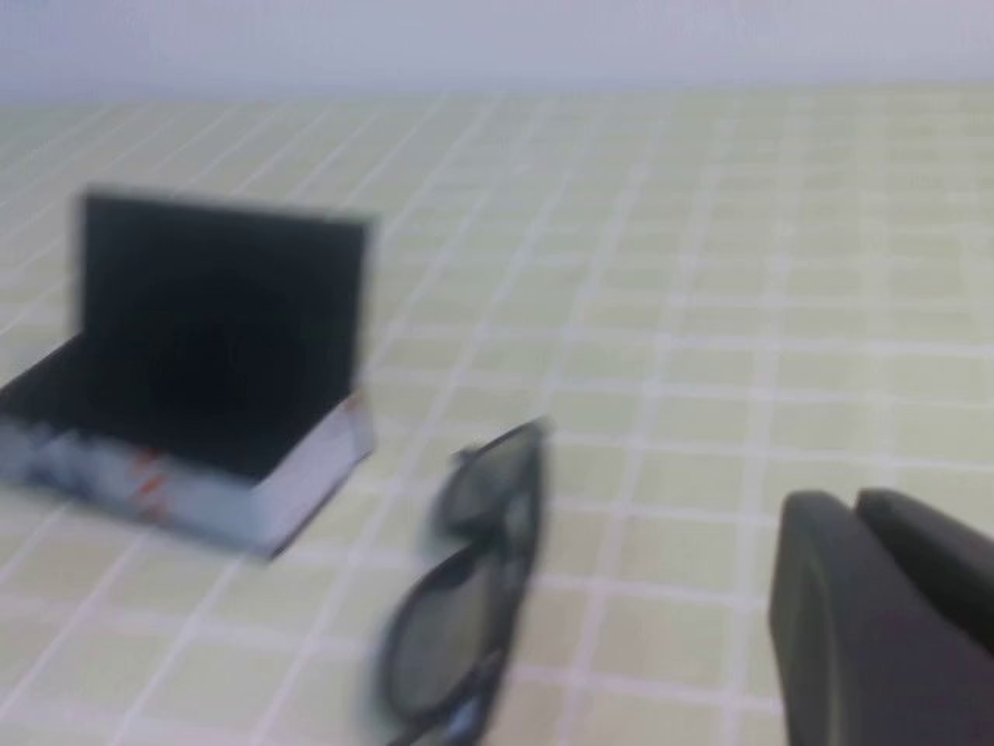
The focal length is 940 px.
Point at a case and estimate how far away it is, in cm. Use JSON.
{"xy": [202, 358], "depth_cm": 42.2}
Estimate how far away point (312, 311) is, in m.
0.399
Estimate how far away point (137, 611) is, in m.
0.378
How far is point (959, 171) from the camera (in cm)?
61.1
